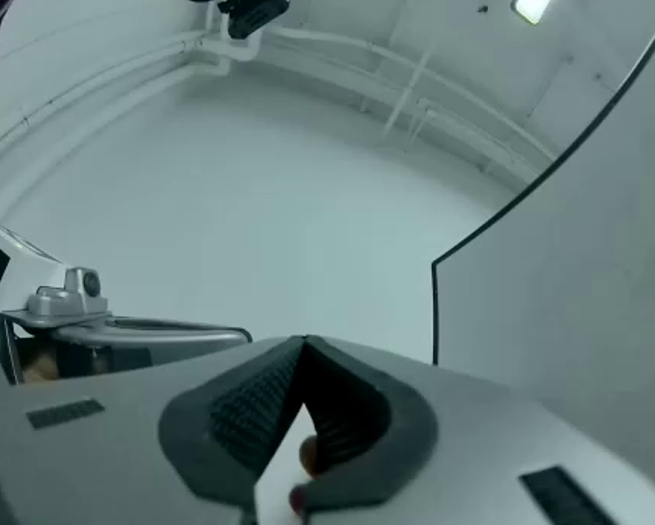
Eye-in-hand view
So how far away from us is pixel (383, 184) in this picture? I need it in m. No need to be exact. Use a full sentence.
The range from the camera to pixel (383, 184) is 1.4 m.
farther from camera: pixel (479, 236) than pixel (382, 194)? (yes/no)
no
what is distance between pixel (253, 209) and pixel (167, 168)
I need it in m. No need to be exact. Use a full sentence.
Going straight from pixel (253, 209) to pixel (167, 168) covers 0.5 m.
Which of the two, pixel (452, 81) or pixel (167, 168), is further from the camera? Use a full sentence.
Between pixel (452, 81) and pixel (167, 168), the more distant from the lens is pixel (452, 81).
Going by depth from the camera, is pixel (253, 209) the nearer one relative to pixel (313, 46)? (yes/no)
yes
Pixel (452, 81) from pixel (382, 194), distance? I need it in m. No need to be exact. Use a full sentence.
The actual distance between pixel (452, 81) and pixel (382, 194) is close to 1.3 m.
